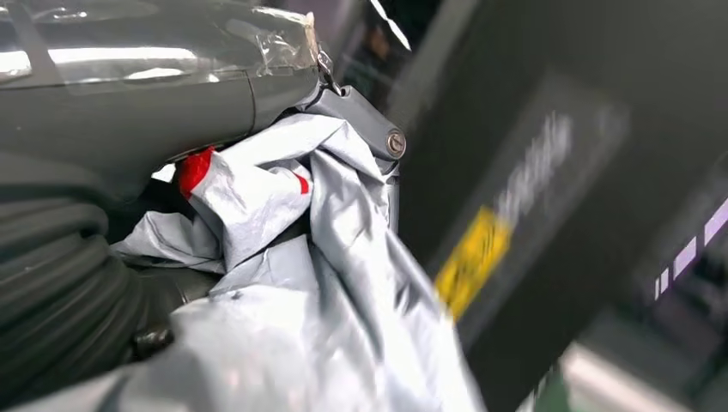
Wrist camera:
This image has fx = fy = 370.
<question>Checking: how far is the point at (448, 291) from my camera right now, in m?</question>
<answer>0.228 meters</answer>
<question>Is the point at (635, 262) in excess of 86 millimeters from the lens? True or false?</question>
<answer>True</answer>
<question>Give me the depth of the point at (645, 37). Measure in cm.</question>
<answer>18.3 centimeters</answer>
